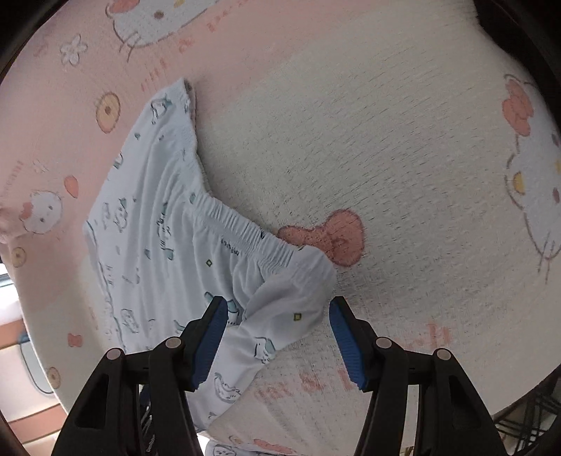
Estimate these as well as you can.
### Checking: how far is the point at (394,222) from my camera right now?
3.6 inches

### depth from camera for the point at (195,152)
5.3 inches

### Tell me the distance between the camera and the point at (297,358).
4.9 inches

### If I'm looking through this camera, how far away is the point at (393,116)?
3.2 inches

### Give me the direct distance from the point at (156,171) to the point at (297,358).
7.0 inches

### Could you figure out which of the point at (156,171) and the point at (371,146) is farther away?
The point at (156,171)

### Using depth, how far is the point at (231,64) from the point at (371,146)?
4.5 inches

